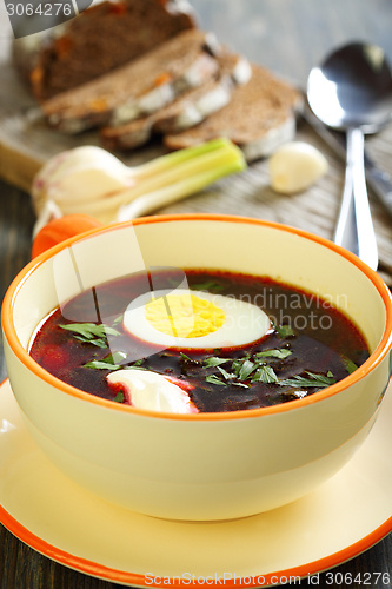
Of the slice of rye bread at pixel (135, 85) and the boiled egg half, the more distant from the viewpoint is the slice of rye bread.
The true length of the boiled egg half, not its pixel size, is 4.7 cm.
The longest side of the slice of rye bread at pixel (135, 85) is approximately 11.2 cm.
